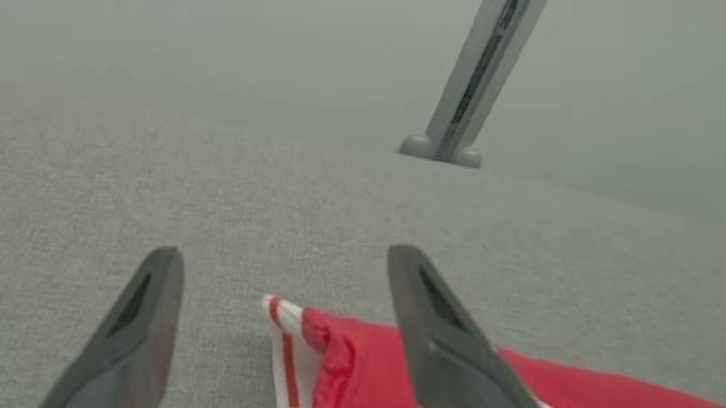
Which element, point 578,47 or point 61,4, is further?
point 578,47

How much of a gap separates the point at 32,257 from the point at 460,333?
0.198m

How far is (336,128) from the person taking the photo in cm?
72.7

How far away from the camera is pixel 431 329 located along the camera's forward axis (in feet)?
0.274

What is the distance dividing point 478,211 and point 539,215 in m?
0.051

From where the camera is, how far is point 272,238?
0.262 meters

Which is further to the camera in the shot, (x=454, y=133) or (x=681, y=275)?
(x=454, y=133)

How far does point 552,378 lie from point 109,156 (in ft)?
0.834

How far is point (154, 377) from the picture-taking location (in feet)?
0.264

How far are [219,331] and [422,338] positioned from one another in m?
0.140

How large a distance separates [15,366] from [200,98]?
1.833ft

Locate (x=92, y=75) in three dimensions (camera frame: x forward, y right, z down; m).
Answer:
(0.641, -0.348, -0.168)

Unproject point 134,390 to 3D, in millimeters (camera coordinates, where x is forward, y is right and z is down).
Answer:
(74, -34, 28)

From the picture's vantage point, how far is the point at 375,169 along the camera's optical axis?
366mm

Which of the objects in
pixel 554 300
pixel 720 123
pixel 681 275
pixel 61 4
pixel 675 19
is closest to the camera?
pixel 554 300

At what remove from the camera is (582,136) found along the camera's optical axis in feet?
2.513

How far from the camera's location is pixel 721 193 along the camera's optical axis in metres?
0.837

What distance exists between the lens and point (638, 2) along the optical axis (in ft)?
2.182

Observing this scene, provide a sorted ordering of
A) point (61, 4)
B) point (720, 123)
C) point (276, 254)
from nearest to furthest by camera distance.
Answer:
point (276, 254) → point (61, 4) → point (720, 123)

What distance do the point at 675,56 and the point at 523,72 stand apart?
0.189 meters

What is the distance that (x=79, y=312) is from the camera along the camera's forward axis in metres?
0.190

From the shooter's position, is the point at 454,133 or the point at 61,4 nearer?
the point at 61,4

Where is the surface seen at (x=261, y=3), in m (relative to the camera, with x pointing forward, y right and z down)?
(0.621, -0.121, -0.239)
